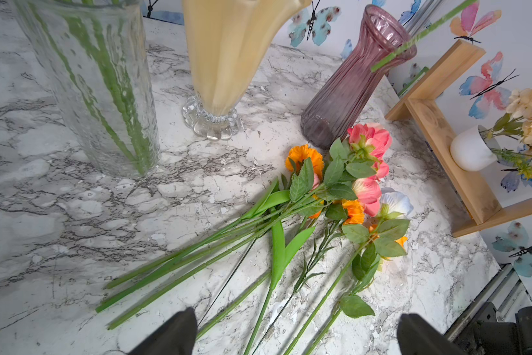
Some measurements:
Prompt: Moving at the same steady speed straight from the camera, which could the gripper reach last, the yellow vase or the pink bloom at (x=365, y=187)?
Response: The pink bloom.

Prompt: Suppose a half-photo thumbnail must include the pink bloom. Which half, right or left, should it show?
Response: Right.

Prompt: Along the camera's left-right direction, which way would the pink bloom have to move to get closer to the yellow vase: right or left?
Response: Left.

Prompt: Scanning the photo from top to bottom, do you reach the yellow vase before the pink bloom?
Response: Yes.

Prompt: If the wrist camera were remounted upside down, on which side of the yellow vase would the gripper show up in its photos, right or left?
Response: Left.

